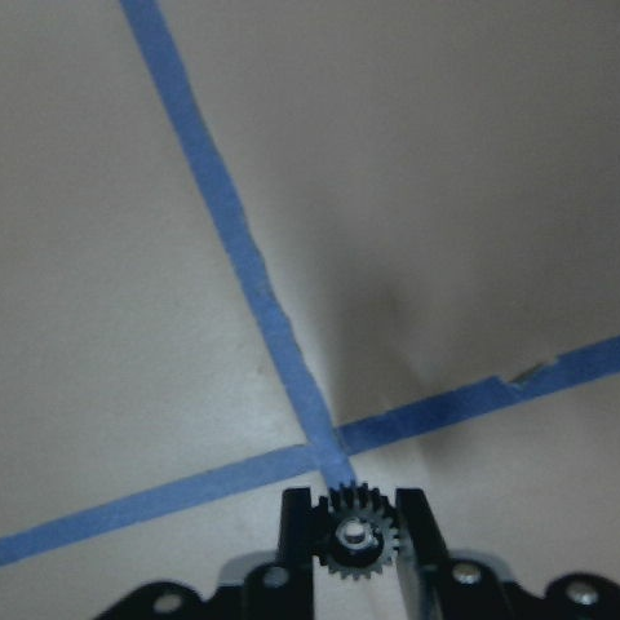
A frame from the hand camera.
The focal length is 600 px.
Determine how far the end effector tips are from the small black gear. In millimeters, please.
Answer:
Around 13 millimetres
